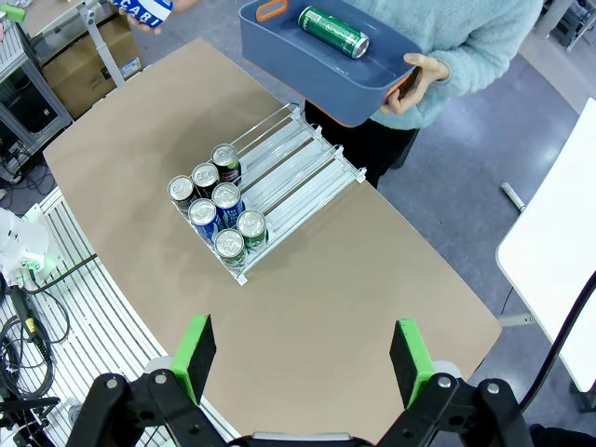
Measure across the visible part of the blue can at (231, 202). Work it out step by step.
Actual size ≈ 4.5 cm
Edge pixels: (217, 209), (240, 199)
Apparent size = √((240 - 217)² + (209 - 199)²) = 25 px
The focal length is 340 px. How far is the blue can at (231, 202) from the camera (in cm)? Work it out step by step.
Distance from the camera = focal length · actual size / apparent size = 340 · 4.5 / 25 = 61.2 cm
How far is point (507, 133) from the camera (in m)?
1.972
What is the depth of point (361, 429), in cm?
61.8
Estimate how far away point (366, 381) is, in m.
0.650
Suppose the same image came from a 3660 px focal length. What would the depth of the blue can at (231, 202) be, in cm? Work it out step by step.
Distance from the camera = focal length · actual size / apparent size = 3660 · 4.5 / 25 = 658.8 cm
